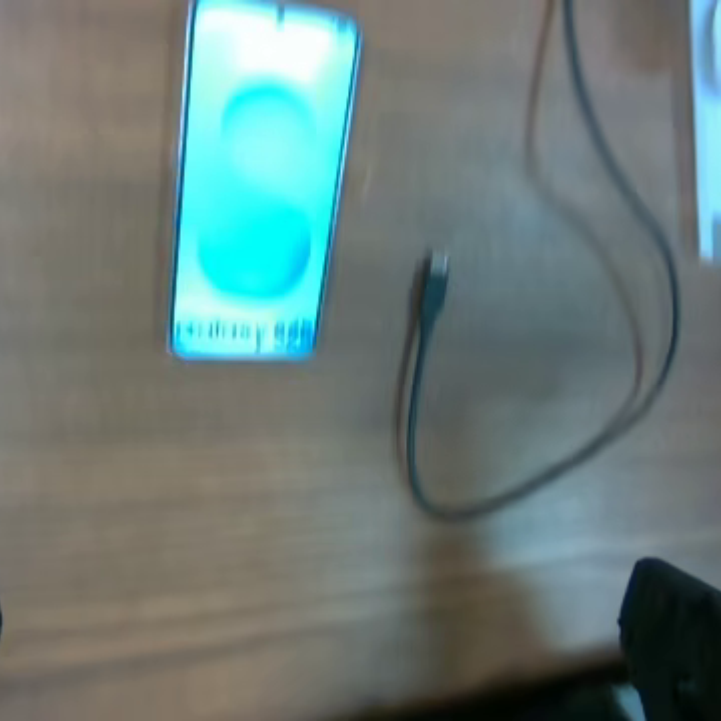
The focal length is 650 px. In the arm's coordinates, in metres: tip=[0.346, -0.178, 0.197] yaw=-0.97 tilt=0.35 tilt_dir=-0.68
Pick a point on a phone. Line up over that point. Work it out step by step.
Phone: at (273, 53)
Going straight down, the gripper lands at: (156, 277)
Offset right in the image ≈ 0.051 m
Offset up in the image ≈ 0.090 m
Image right, in the arm's axes = (cos(yaw), sin(yaw)) = (cos(-0.97), sin(-0.97)) = (0.565, -0.825)
Image up, in the arm's axes = (-sin(yaw), cos(yaw)) = (0.825, 0.565)
Move = offset right * image right + offset up * image up = 0.051 * (0.565, -0.825) + 0.090 * (0.825, 0.565) = (0.103, 0.009) m
Target = tip + move = (0.346, -0.178) + (0.103, 0.009) = (0.449, -0.169) m
Length of the move = sqrt(0.103^2 + 0.009^2) = 0.103 m
Lined up to begin with (within 0.02 m)? 0.103 >= 0.02, so no
